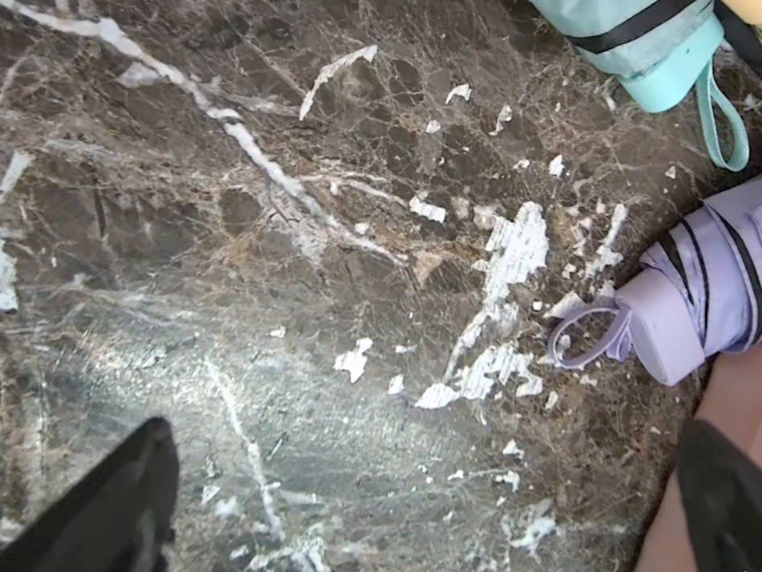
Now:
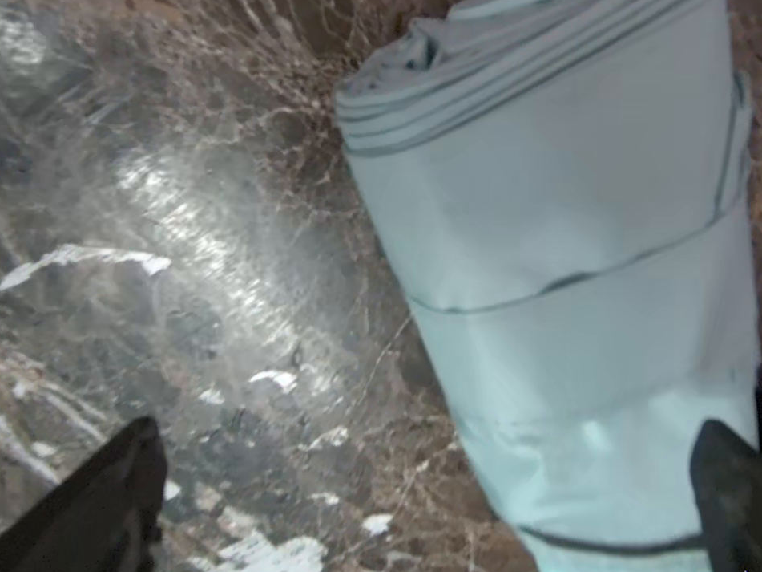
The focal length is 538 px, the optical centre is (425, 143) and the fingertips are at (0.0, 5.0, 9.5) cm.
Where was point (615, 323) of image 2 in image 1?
out of view
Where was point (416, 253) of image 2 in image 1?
out of view
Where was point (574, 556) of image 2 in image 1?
[646, 32]
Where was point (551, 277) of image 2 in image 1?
out of view
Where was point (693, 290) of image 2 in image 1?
out of view
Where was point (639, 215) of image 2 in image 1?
out of view
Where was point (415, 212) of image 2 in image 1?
out of view
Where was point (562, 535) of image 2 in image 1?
[636, 16]
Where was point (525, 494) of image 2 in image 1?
out of view
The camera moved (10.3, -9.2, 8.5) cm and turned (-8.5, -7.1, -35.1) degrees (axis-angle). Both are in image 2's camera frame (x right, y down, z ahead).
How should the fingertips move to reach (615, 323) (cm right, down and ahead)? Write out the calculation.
Same point in image 1: out of view, so can't triangulate
Depth: about 9.7 cm
Right of the camera: about 3.5 cm
Down from the camera: about 3.0 cm
Offset = (right, down, depth) - fingertips = (3.5, 3.0, 9.7) - (0.0, 5.0, 9.5) = (3.5, -2.0, 0.2) cm
If I closed now, would that point be between the fingertips? maybe
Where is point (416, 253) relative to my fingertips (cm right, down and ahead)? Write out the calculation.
Same point in image 1: out of view, so can't triangulate
Depth: about 9.5 cm
Right of the camera = (x - centre x) * depth / focal length = (416 - 425) * 9.5 / 538 = -0.2 cm
Down from the camera = (y - centre y) * depth / focal length = (253 - 143) * 9.5 / 538 = 1.9 cm
Offset = (right, down, depth) - fingertips = (-0.2, 1.9, 9.5) - (0.0, 5.0, 9.5) = (-0.2, -3.1, 0.0) cm
If I closed now, would that point be between the fingertips? no
